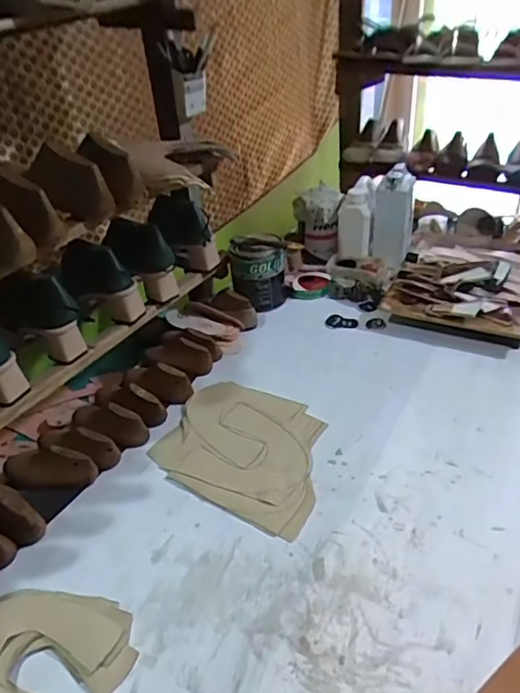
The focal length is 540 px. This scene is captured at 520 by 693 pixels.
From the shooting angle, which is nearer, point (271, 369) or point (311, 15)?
point (271, 369)

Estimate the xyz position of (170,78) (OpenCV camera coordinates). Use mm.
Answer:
(-157, -470, 943)

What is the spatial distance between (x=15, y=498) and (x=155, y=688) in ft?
1.024

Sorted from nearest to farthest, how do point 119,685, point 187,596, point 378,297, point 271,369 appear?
point 119,685 → point 187,596 → point 271,369 → point 378,297

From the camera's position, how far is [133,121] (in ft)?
4.153

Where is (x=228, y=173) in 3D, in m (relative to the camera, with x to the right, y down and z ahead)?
(-0.095, -0.521, 1.625)

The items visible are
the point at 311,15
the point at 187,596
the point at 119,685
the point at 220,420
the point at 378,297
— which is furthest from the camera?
the point at 311,15

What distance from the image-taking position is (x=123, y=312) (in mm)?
918

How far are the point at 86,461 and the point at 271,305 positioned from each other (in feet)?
1.672

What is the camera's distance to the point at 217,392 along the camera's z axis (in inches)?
36.59

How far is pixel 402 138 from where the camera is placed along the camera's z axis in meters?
1.727

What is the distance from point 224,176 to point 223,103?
198 millimetres

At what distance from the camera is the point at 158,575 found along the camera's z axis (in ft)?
2.137

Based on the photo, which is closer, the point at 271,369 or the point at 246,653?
the point at 246,653

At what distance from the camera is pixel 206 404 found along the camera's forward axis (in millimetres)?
899

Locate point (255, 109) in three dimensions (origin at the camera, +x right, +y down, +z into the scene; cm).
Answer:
(-1.5, -73.0, 165.7)

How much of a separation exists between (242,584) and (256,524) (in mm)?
82

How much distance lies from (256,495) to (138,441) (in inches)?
8.51

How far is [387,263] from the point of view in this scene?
118.7 cm

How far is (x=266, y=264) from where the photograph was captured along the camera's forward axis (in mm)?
1047

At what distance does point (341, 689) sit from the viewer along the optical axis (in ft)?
1.756

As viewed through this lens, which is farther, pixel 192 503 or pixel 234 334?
pixel 234 334

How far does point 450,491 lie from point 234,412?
1.118ft
